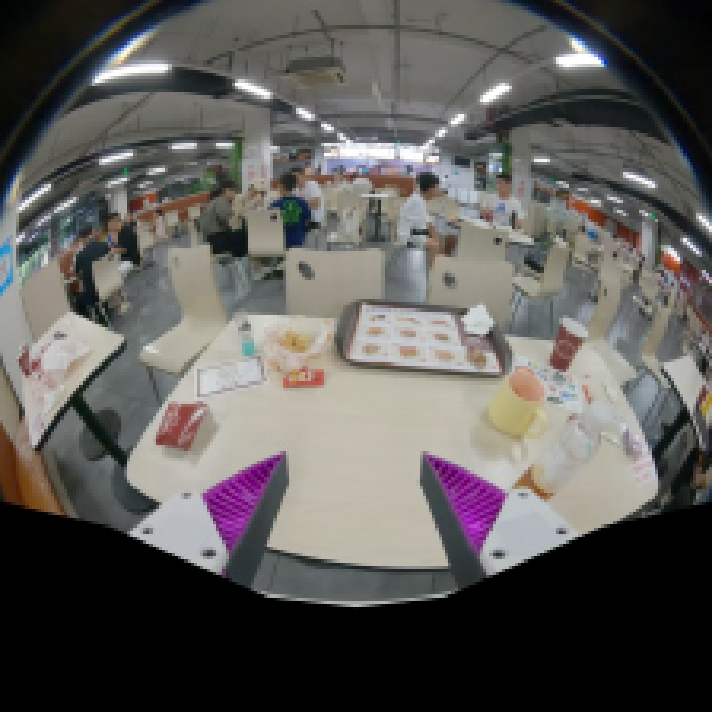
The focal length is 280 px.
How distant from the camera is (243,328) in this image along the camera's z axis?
603 millimetres

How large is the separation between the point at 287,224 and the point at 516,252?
8.479 ft

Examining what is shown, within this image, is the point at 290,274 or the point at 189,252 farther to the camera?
the point at 189,252

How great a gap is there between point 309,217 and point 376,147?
19.911 ft

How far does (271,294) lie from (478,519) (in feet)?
10.12

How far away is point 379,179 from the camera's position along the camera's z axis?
19.163ft

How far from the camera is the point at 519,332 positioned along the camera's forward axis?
2257 millimetres

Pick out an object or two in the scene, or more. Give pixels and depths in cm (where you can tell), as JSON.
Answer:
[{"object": "small bottle", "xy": [243, 338], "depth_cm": 60.6}, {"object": "red packet", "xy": [182, 424], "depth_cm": 40.8}, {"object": "clear plastic container", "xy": [583, 443]}, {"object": "tray", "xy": [421, 335], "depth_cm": 70.0}]

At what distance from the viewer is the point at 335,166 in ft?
21.63

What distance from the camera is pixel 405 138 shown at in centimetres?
589.7

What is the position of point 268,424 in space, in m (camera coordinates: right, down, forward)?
(-0.159, 0.125, 0.476)

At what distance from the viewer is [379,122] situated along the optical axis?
535.9 centimetres

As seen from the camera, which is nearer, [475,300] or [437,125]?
[475,300]

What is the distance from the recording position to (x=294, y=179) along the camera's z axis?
6.781ft

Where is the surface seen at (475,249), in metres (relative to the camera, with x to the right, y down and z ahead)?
(0.830, -0.738, 1.721)

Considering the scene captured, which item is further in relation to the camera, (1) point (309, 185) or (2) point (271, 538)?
(1) point (309, 185)

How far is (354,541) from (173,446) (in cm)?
36.0

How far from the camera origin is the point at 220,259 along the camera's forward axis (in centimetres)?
248.4
